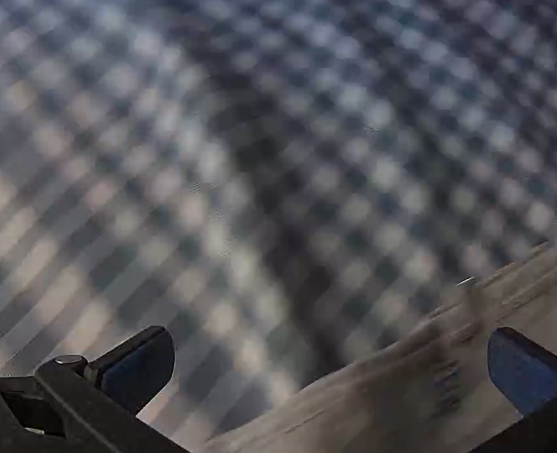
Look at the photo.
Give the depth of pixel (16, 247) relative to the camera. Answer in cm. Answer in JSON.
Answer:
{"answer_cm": 25}
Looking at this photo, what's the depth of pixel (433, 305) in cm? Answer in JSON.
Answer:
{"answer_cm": 25}
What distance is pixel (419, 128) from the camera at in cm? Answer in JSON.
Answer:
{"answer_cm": 31}
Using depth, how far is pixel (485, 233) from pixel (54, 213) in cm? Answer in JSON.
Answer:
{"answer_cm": 26}
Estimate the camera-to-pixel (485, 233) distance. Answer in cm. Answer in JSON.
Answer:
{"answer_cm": 28}
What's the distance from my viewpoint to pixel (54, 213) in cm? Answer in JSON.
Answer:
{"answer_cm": 26}
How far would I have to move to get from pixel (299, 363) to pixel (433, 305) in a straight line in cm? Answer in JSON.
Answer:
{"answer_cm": 8}
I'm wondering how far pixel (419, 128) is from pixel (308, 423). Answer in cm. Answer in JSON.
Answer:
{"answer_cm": 20}
